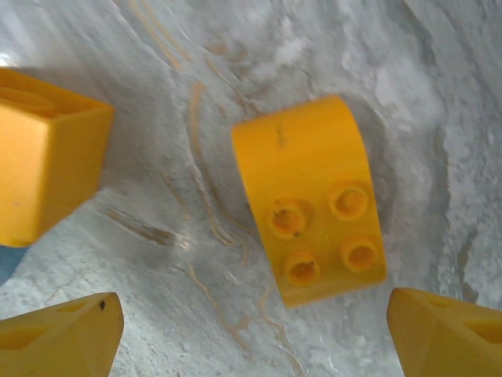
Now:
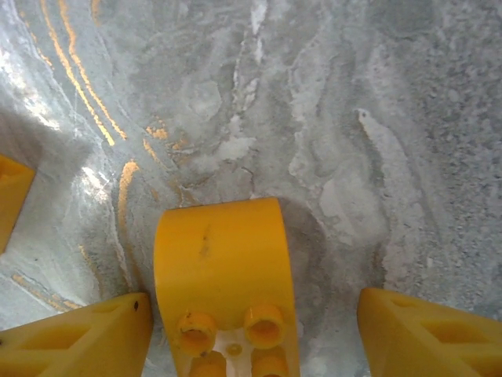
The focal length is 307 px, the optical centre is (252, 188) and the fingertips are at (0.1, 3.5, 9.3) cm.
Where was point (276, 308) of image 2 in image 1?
[356, 183]
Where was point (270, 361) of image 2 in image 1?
[357, 233]
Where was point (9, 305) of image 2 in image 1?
[107, 241]
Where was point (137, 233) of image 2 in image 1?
[210, 152]
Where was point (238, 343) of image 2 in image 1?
[325, 222]
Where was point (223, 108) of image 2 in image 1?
[274, 13]
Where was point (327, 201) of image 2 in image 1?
[382, 90]
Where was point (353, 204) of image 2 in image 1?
[407, 89]
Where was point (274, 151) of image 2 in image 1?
[327, 47]
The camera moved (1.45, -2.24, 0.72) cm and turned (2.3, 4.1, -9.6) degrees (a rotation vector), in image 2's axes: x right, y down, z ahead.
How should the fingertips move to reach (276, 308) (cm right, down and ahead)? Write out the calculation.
In image 1: (356, 183)
Lens distortion: small
Corrected for the turn = (356, 183) rotated by (-2.3, -4.1, 9.6) degrees = (331, 211)
Shift in y = 211 − 308 = -97 px
Pixels from centre = 211 − 188 = 23 px
Depth = (focal length × move down − pixels from centre × move ahead) ÷ shift = (307 × (-2.24) − 23 × 0.72) ÷ (-97) = (-687.68 − 16.56) ÷ (-97) = -704.24 ÷ (-97) = 7.3 cm
Right of the camera = (x − centre x) × depth ÷ focal length = (276 − 252) × 7.3 ÷ 307 = 0.6 cm
Down from the camera = (y − centre y) × depth ÷ focal length = (308 − 188) × 7.3 ÷ 307 = 2.9 cm
Offset = (right, down, depth) − fingertips = (0.6, 2.9, 7.3) − (0.1, 3.5, 9.3) = (0.5, -0.6, -2.0) cm
Between the fingers? maybe
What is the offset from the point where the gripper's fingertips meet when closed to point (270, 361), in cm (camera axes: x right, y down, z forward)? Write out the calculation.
In image 1: (357, 233)
Lens distortion: small
Corrected for the turn = (357, 233) rotated by (-2.3, -4.1, 9.6) degrees = (324, 259)
Shift in y = 259 − 361 = -102 px
Pixels from centre = 259 − 188 = 71 px
Depth = (focal length × move down − pixels from centre × move ahead) ÷ shift = (307 × (-2.24) − 71 × 0.72) ÷ (-102) = (-687.68 − 51.12) ÷ (-102) = -738.8 ÷ (-102) = 7.2 cm
Right of the camera = (x − centre x) × depth ÷ focal length = (270 − 252) × 7.2 ÷ 307 = 0.4 cm
Down from the camera = (y − centre y) × depth ÷ focal length = (361 − 188) × 7.2 ÷ 307 = 4.1 cm
Offset = (right, down, depth) − fingertips = (0.4, 4.1, 7.2) − (0.1, 3.5, 9.3) = (0.3, 0.6, -2.1) cm
Between the fingers? yes
